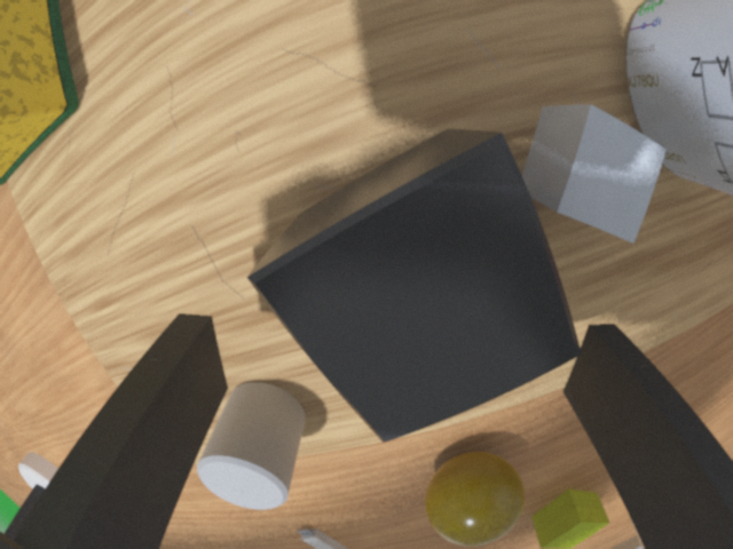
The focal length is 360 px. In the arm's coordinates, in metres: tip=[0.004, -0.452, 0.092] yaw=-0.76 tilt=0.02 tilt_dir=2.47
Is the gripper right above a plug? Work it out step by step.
Plug: pixel (318, 539)
Going straight down, the gripper lands at: (400, 296)
Gap right in the image ~ -0.034 m
Gap up in the image ~ -0.167 m
Image right, in the arm's axes = (cos(yaw), sin(yaw)) = (cos(-0.76), sin(-0.76)) = (0.725, -0.689)
Image up, in the arm's axes = (-sin(yaw), cos(yaw)) = (0.689, 0.725)
Move = gap right * image right + gap up * image up = -0.034 * (0.725, -0.689) + (-0.167) * (0.689, 0.725) = (-0.140, -0.098) m
New position = tip + move = (0.004, -0.452) + (-0.140, -0.098) = (-0.136, -0.550) m
Length of the move = sqrt((-0.140)**2 + (-0.098)**2) = 0.171 m
Lined up (within 0.02 m)? 0.171 >= 0.02, so no
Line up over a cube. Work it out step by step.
Cube: pixel (592, 168)
Going straight down, the gripper lands at: (400, 296)
Gap right in the image ~ 0.040 m
Gap up in the image ~ 0.048 m
Image right, in the arm's axes = (cos(yaw), sin(yaw)) = (cos(-0.76), sin(-0.76)) = (0.725, -0.689)
Image up, in the arm's axes = (-sin(yaw), cos(yaw)) = (0.689, 0.725)
Move = gap right * image right + gap up * image up = 0.040 * (0.725, -0.689) + 0.048 * (0.689, 0.725) = (0.062, 0.007) m
New position = tip + move = (0.004, -0.452) + (0.062, 0.007) = (0.066, -0.445) m
Length of the move = sqrt(0.062**2 + 0.007**2) = 0.062 m
Lined up before the move (within 0.02 m)? 0.062 >= 0.02, so no
